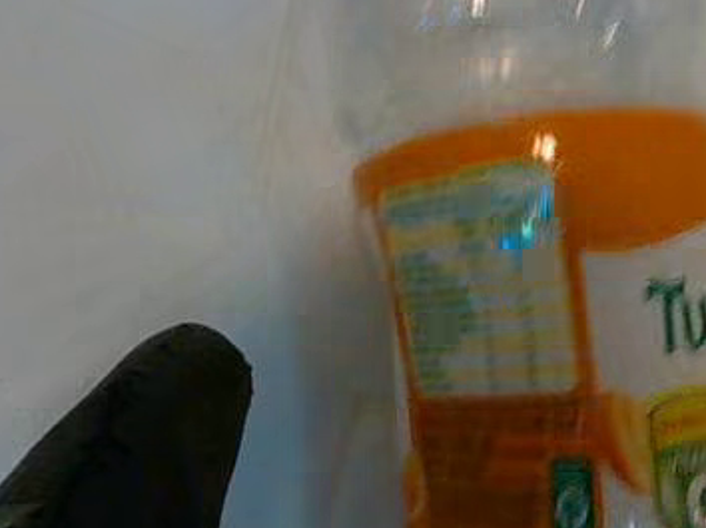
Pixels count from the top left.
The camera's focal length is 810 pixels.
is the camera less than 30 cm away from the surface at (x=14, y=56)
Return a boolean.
true
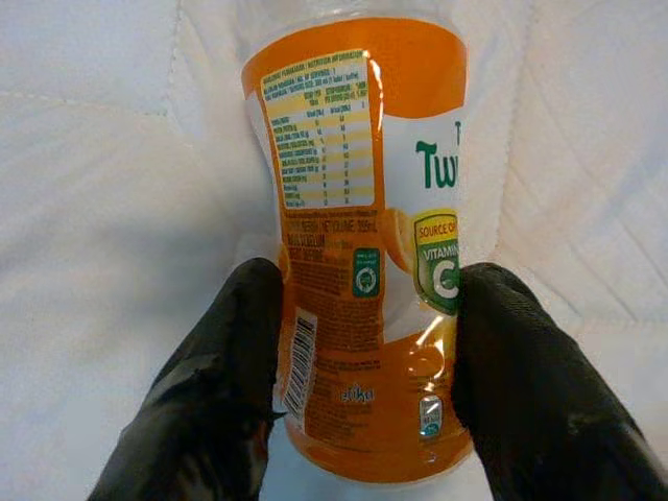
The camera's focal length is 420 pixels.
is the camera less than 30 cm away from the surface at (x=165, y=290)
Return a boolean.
true
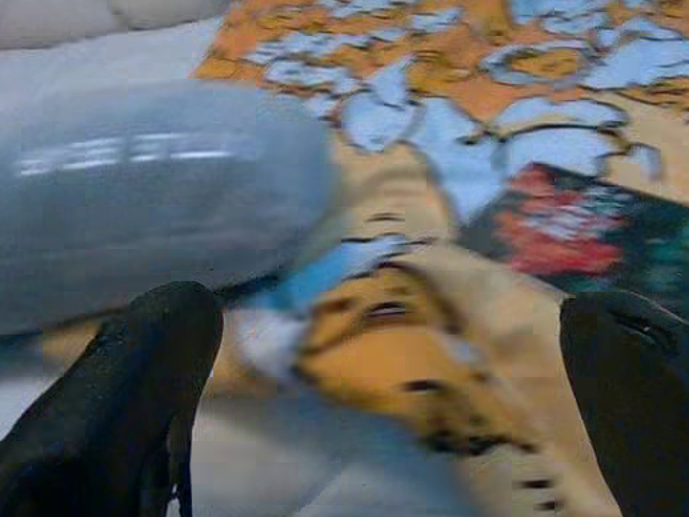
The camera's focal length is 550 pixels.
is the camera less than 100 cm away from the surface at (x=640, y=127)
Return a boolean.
true
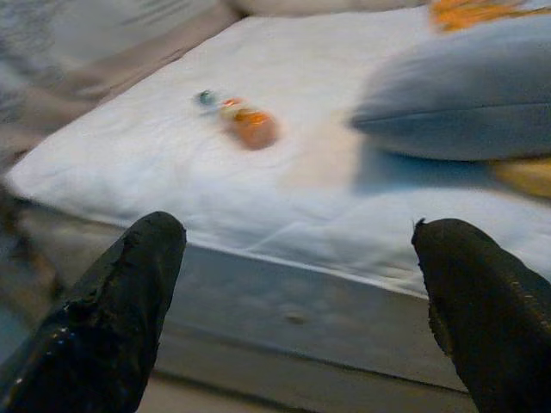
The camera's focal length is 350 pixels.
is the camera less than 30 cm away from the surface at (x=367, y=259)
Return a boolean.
false
